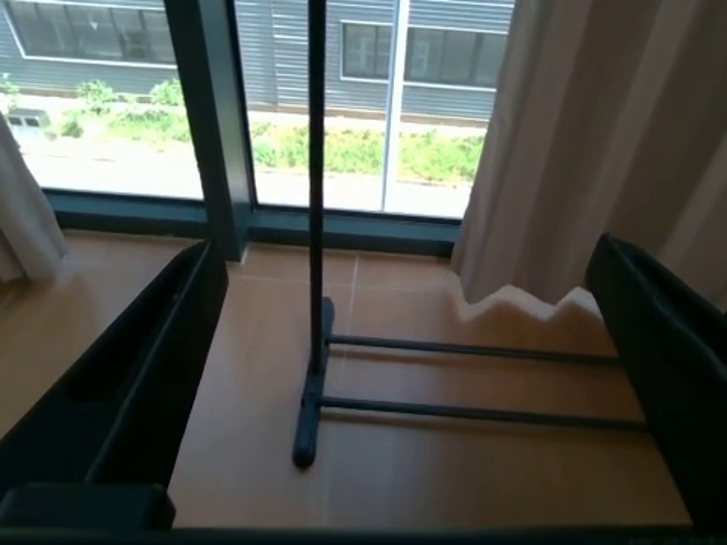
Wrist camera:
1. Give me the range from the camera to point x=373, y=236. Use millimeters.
Around 1369 mm
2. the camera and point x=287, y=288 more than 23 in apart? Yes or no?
Yes
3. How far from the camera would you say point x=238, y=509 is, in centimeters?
Around 87.9 cm
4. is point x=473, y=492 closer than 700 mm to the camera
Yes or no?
No
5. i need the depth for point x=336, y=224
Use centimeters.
Around 139.5 cm
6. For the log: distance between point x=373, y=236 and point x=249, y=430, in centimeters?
Around 61.5 cm
